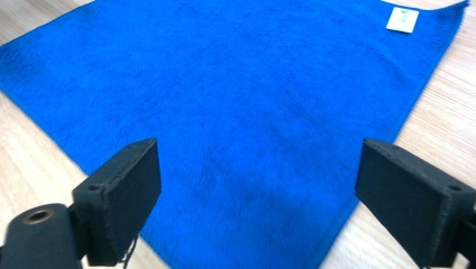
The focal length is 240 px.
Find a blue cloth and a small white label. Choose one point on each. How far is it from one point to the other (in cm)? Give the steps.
Blue cloth: at (259, 82), depth ≈ 19.2 cm
Small white label: at (403, 17), depth ≈ 22.9 cm
Offset in the image plane ≈ 15.6 cm
Depth offset = 22.9 − 19.2 = 3.7 cm
Distance = √(offset in the image plane² + depth offset²) = √(15.6² + 3.7²) = 16.0 cm
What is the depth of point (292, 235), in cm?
13.2
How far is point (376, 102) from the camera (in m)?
0.179
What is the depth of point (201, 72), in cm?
19.9
